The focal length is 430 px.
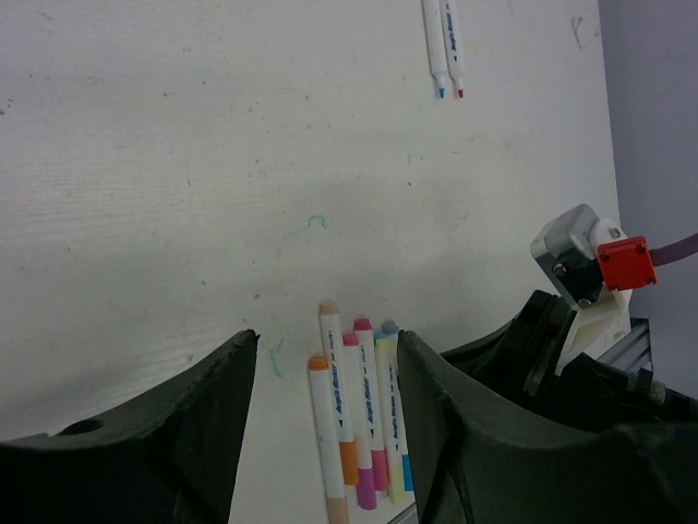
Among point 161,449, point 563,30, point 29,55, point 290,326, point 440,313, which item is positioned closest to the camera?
point 161,449

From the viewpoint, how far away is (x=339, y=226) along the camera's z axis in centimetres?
29.3

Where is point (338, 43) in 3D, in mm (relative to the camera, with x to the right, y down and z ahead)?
(-12, -156, 297)

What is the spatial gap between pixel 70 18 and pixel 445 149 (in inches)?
10.79

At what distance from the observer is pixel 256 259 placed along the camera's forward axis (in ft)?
0.827

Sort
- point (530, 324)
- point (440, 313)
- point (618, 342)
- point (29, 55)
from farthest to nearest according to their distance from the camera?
point (618, 342) → point (440, 313) → point (530, 324) → point (29, 55)

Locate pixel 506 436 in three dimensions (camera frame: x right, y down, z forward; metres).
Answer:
(0.022, 0.025, 0.062)

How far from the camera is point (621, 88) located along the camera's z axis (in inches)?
25.48

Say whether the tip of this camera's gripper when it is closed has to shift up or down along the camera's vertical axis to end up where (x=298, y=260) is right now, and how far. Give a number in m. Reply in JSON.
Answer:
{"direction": "up", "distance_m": 0.028}

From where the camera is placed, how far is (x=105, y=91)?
0.665 feet

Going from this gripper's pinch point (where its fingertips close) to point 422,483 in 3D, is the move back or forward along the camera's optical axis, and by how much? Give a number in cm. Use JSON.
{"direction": "back", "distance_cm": 4.6}

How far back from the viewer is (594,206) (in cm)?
57.9

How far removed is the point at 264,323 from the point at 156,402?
172 mm

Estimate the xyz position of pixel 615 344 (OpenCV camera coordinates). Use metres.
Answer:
(0.376, 0.114, 0.609)

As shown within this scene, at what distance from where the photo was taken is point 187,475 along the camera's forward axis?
0.259 ft

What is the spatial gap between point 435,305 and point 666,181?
19.98 inches

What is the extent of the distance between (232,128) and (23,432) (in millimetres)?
179

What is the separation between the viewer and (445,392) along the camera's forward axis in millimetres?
90

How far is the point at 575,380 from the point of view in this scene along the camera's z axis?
22.8cm

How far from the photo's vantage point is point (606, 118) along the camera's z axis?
0.618 meters

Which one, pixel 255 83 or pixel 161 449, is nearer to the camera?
pixel 161 449

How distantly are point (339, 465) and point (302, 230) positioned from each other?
0.154 meters

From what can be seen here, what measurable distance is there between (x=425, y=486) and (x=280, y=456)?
0.182 metres

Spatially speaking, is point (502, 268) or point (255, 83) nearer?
point (255, 83)

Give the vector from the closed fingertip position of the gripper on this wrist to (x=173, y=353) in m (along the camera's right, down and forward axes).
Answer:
(-0.086, 0.021, 0.072)

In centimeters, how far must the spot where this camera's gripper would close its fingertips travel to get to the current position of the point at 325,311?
13.2
